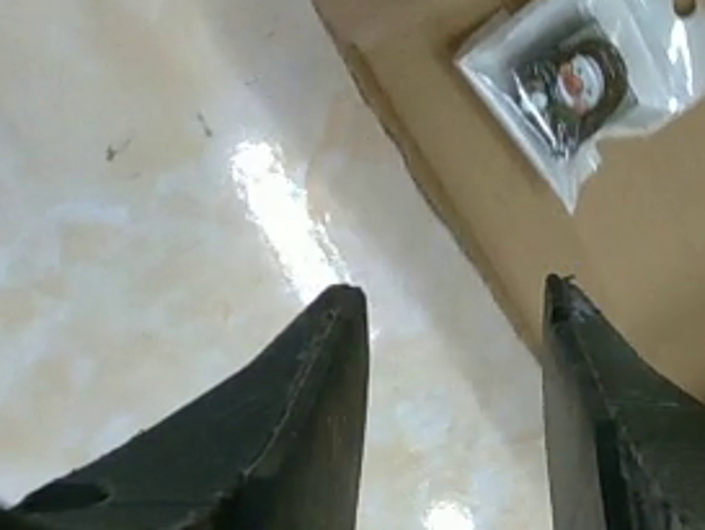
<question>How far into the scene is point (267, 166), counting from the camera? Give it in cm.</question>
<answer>26.2</answer>
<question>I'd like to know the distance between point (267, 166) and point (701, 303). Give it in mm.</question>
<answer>133</answer>
